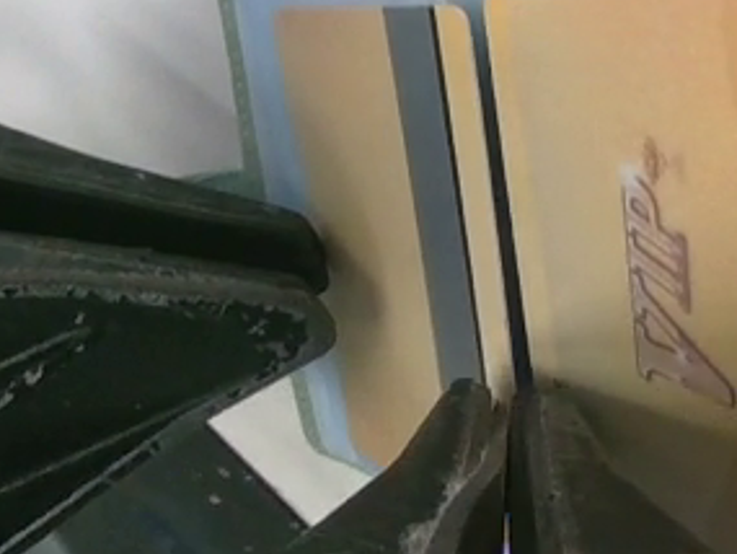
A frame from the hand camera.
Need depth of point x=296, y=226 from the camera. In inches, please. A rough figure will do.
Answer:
Approximately 7 inches
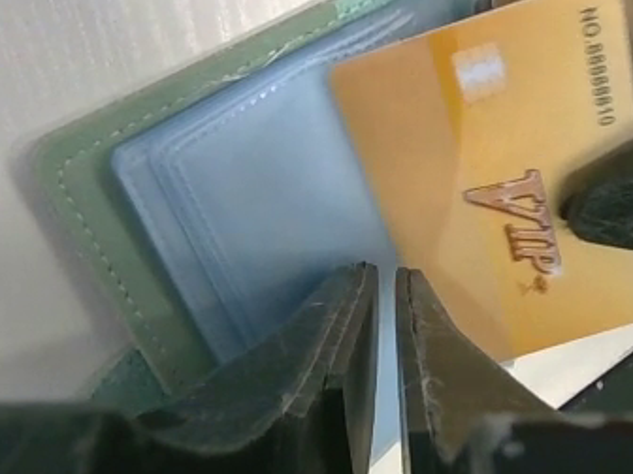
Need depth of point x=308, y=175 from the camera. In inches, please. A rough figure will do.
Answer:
Approximately 6 inches
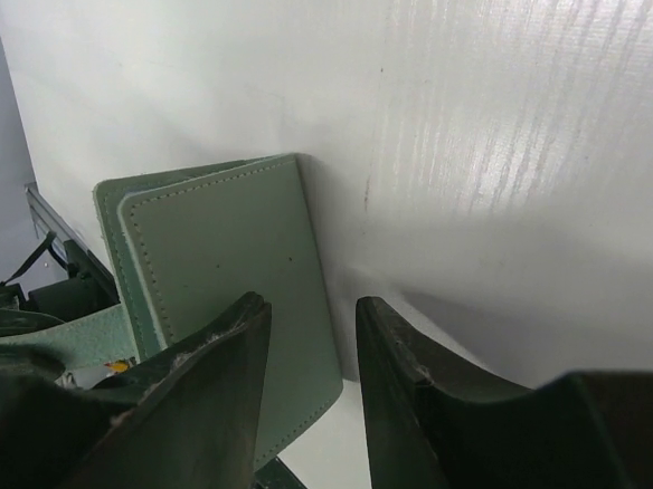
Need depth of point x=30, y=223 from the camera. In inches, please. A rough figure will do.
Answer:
Approximately 26 inches
